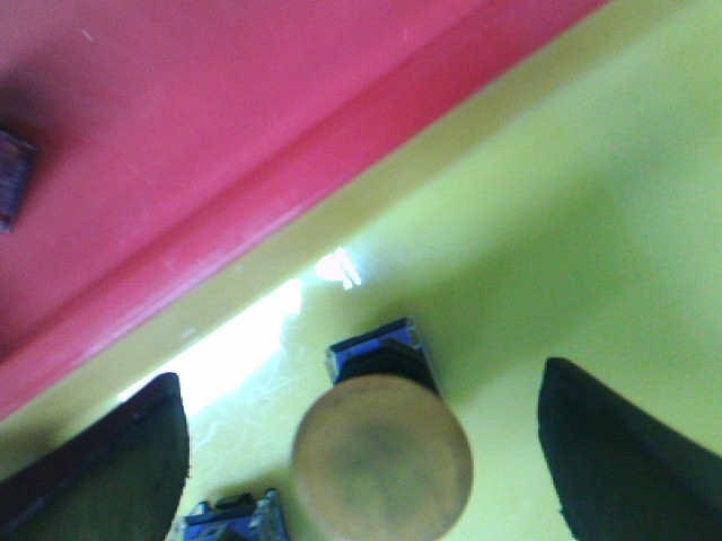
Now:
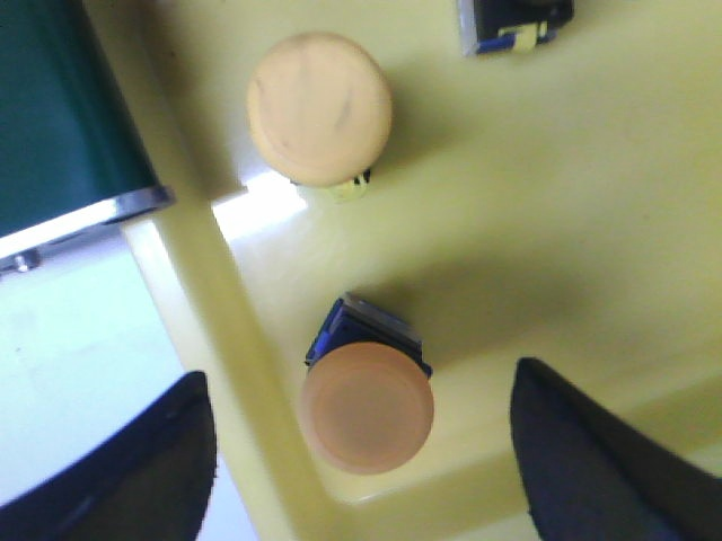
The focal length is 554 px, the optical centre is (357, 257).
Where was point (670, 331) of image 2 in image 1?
out of view
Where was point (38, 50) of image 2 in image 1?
out of view
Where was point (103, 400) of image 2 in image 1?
out of view
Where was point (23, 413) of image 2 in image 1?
out of view
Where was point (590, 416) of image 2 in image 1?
on the gripper
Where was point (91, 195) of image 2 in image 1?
out of view
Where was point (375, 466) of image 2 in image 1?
out of view
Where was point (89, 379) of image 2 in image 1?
out of view
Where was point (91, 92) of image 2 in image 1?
out of view
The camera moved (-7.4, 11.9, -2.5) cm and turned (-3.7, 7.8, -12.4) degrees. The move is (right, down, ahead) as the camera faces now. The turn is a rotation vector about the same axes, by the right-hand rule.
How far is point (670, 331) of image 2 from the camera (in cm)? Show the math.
In image 1: out of view, so can't triangulate
Estimated depth: about 23.0 cm
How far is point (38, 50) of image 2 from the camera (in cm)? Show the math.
In image 1: out of view, so can't triangulate
Estimated depth: about 14.8 cm
